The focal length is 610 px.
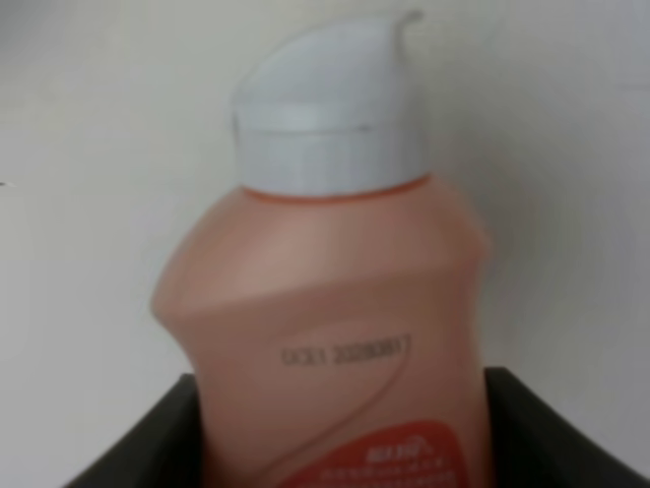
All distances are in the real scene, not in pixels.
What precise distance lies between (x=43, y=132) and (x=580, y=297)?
0.446 feet

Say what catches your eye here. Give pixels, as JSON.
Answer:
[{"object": "bottle", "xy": [325, 305]}]

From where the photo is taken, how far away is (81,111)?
142 mm

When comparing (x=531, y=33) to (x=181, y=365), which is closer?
(x=531, y=33)

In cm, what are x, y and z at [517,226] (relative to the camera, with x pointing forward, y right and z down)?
(15.0, 4.7, -0.5)

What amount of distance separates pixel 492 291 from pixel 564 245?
20 millimetres

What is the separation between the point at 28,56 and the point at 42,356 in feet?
0.243

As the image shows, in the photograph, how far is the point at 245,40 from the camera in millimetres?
137

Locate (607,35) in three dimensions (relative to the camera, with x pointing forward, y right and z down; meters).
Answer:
(0.137, 0.063, -0.047)

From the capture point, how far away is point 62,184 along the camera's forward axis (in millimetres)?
147

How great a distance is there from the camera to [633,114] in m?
0.142

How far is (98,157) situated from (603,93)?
4.63 inches

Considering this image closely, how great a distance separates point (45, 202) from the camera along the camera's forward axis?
14.8 cm

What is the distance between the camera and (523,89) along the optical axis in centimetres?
14.0

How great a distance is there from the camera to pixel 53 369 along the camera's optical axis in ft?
0.527

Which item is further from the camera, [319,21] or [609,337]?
[609,337]

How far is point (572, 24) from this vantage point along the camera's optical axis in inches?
5.36
